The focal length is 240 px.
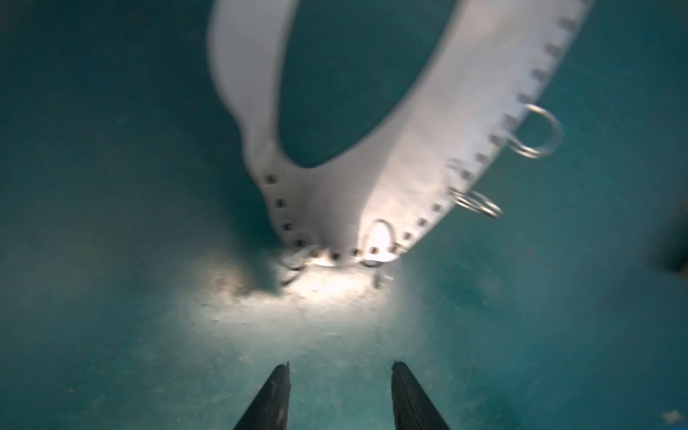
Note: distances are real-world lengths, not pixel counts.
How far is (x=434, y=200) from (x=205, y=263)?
0.360 feet

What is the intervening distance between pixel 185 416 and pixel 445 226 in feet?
0.555

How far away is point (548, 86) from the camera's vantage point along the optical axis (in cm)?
11.2

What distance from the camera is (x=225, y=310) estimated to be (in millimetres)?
114

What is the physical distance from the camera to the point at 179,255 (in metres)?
0.100

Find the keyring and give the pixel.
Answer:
(391,232)

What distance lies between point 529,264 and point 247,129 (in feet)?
0.576

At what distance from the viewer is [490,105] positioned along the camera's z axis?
0.108 meters

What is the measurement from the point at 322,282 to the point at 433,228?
63mm

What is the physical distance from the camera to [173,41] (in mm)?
76

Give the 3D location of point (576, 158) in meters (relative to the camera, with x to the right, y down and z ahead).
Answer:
(0.130, -0.040, 0.132)

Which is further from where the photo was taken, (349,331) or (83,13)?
(349,331)

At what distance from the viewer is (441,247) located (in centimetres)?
13.1

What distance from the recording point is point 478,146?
0.114 meters

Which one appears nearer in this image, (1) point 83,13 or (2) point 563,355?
(1) point 83,13

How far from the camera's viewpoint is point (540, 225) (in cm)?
14.3

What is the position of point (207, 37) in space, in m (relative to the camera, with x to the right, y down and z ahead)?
(-0.042, -0.061, 0.078)
